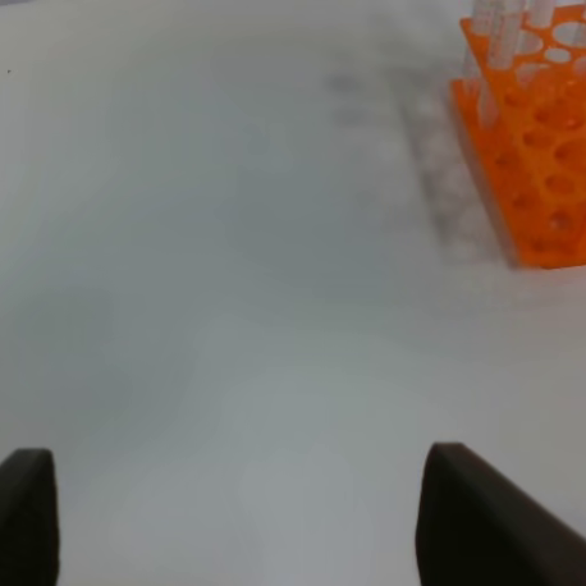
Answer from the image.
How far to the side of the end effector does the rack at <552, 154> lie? 14.4 cm right.
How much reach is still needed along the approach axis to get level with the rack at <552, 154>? Approximately 24.0 cm.
